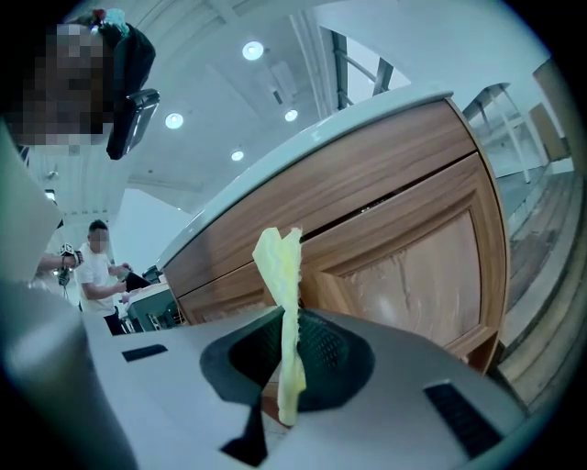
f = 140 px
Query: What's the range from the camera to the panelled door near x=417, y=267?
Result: 104 mm.
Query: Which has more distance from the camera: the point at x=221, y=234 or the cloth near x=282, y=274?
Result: The point at x=221, y=234.
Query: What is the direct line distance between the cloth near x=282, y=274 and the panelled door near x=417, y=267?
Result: 127 mm.
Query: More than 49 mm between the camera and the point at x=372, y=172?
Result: Yes.
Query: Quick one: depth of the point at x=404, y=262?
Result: 107 mm.
